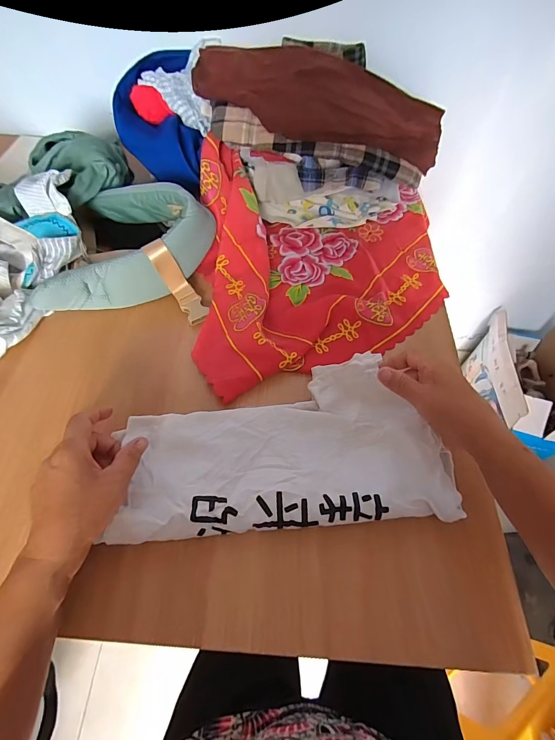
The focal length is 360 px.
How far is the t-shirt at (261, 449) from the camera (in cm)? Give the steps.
Endpoints: (99, 540), (466, 515)
Physical size ≈ 38.3 cm
Size in pixels = √((466 − 99)² + (540 − 515)²) = 368 px
Depth = focal length × physical size / size in pixels = 360 × 38.3 / 368 = 37.5 cm
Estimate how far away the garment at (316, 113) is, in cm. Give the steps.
Endpoints: (194, 66), (441, 132)
Physical size ≈ 39.3 cm
Size in pixels = √((441 − 194)² + (132 − 66)²) = 256 px
Depth = focal length × physical size / size in pixels = 360 × 39.3 / 256 = 55.3 cm
